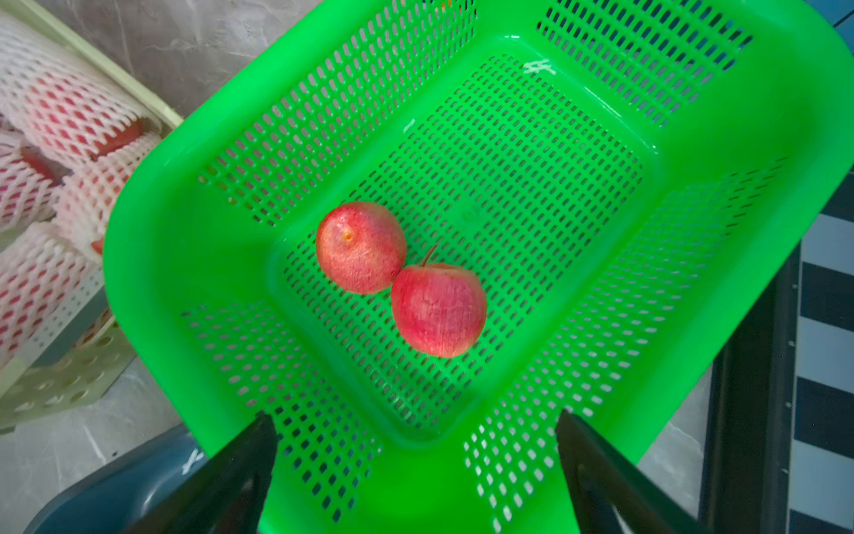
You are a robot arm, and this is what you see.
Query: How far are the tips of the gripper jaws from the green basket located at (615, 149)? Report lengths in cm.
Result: About 27.2 centimetres.
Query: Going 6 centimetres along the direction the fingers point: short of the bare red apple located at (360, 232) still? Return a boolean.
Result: True
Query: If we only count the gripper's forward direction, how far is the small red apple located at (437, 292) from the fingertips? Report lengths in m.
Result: About 0.089 metres.
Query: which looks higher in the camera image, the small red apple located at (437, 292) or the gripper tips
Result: The small red apple located at (437, 292).
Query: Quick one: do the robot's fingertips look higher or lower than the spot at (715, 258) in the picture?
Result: Lower.
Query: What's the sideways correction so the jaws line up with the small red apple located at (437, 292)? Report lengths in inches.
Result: Right: 0.4 inches.
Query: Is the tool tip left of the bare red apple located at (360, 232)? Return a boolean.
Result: False
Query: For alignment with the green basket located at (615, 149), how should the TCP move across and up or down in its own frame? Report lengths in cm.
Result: Right: 16.7 centimetres; up: 5.3 centimetres.
